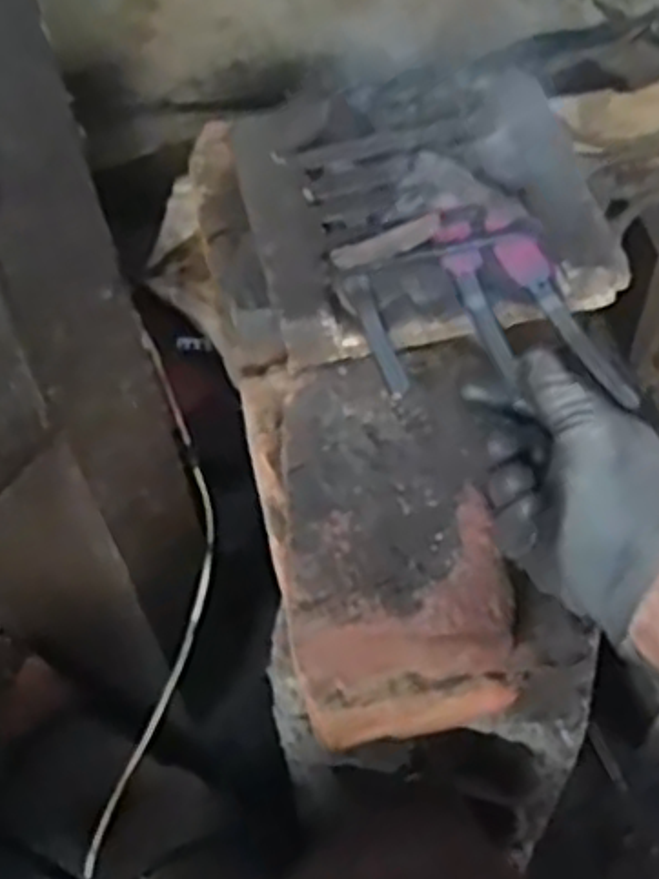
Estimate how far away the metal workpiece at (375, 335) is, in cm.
51.6
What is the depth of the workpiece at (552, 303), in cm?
52.7
